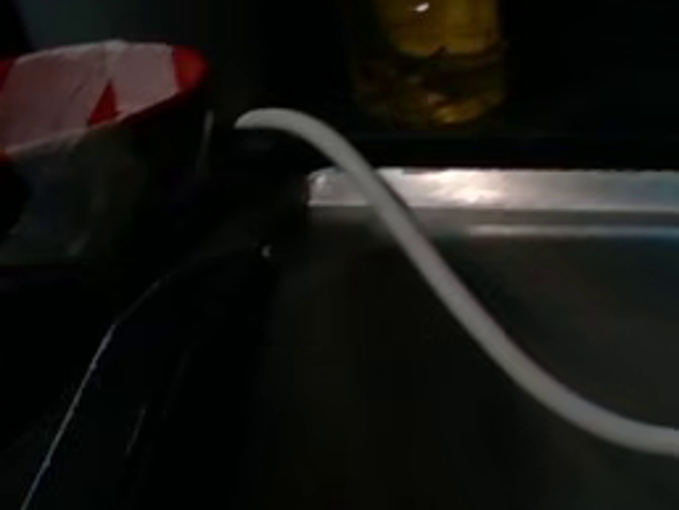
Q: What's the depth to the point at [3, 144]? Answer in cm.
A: 46.5
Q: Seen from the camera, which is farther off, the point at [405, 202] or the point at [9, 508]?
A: point at [405, 202]
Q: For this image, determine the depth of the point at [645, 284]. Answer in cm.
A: 46.5
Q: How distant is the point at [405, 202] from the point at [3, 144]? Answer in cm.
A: 17.4
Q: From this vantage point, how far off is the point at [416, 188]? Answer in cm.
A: 50.6
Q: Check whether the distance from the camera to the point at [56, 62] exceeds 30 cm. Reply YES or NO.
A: YES
